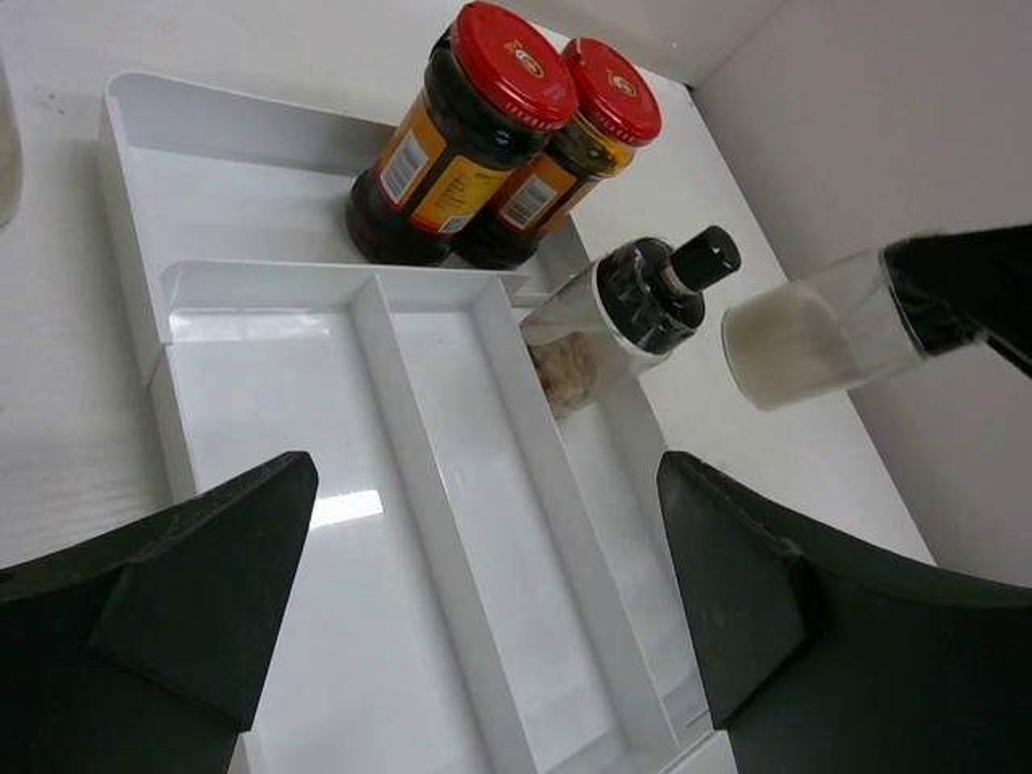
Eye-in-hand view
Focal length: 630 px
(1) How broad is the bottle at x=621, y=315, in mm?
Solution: Approximately 60 mm
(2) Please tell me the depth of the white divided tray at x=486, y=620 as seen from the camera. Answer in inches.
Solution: Approximately 10.6 in
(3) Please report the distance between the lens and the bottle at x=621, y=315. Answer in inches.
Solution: Approximately 12.1 in
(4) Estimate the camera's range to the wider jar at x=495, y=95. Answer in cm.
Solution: Approximately 26.2 cm
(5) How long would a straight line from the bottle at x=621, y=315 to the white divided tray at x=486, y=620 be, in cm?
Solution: Approximately 15.5 cm
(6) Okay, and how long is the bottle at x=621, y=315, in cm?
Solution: Approximately 12.2 cm
